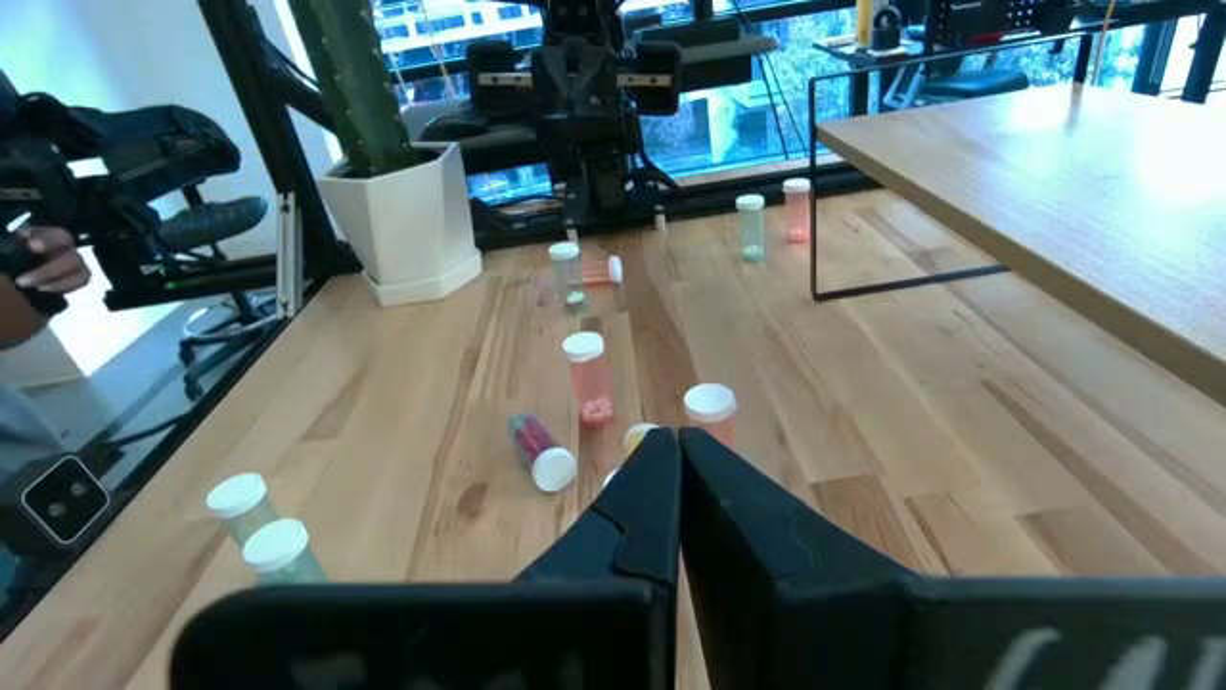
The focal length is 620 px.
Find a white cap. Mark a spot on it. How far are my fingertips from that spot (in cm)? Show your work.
Where the fingertips would meet: at (686, 452), depth ≈ 10.9 cm
White cap: at (709, 399), depth ≈ 33.0 cm
Forward = object depth - fingertip depth = 33.0 - 10.9 = 22.1 cm
Right of the fingertips ≈ 3.4 cm
Down from the fingertips ≈ 0.9 cm
Straight-line distance = √(forward² + right² + down²) = √(22.1² + 3.4² + 0.9²) = 22.4 cm
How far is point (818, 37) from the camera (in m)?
3.19
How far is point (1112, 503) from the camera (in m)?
0.31
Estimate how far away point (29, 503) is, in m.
0.36
